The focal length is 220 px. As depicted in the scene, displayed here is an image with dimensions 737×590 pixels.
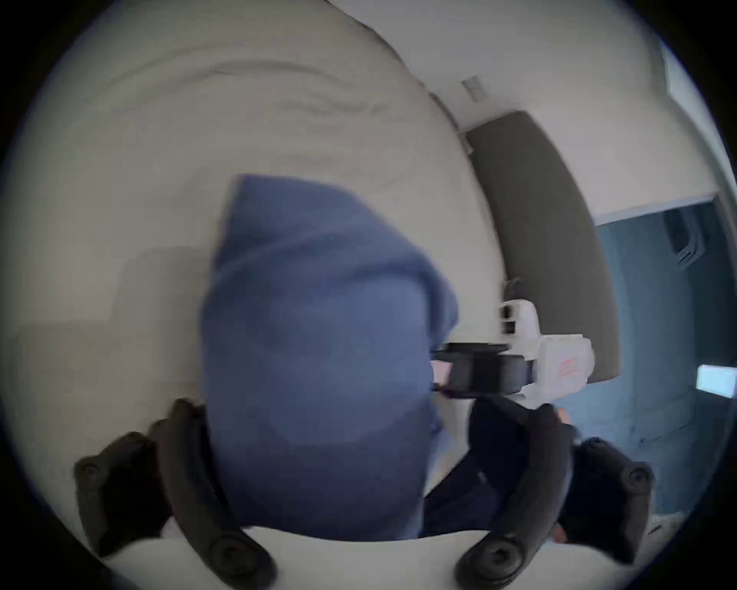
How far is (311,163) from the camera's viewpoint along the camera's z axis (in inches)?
5.19

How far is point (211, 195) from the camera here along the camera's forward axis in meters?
0.082

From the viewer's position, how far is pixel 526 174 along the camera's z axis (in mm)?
792

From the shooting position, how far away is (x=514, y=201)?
2.743ft

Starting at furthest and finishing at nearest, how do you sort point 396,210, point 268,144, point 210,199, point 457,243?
1. point 457,243
2. point 396,210
3. point 268,144
4. point 210,199

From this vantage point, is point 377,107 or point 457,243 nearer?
point 377,107

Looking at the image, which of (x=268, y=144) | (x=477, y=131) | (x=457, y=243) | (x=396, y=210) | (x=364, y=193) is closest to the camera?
(x=268, y=144)

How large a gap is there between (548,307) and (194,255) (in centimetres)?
100.5

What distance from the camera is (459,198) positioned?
0.413 metres

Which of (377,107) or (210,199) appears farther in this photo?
(377,107)

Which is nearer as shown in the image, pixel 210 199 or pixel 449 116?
pixel 210 199

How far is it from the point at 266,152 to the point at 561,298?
998 mm

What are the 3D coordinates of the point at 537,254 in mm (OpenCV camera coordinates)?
(719, -175, 743)

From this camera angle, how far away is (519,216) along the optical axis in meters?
0.815

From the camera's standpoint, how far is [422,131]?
0.334m

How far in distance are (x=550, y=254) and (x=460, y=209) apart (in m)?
0.657

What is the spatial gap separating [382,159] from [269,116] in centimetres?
12.6

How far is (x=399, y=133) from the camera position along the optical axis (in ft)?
0.817

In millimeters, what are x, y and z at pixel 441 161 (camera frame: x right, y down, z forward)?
(149, -274, 378)

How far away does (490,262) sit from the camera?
1.823 feet

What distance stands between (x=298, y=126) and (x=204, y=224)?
0.343ft

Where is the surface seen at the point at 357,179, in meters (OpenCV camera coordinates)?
(-0.009, -0.097, 0.167)

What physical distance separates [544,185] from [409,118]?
34.96 inches
